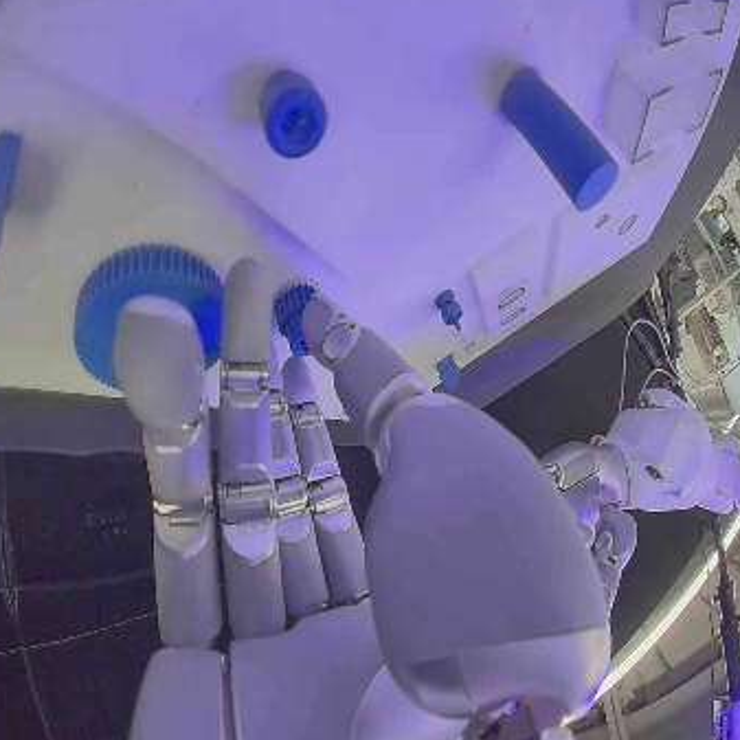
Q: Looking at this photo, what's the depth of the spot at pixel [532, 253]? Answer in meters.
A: 0.179
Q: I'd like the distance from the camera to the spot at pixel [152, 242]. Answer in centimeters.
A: 7.9
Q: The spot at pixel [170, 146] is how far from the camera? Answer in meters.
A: 0.062
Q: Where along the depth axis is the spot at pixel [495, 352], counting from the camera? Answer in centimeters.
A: 35.2
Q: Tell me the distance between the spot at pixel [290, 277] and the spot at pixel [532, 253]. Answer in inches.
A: 6.2
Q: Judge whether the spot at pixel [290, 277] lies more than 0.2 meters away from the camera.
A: no
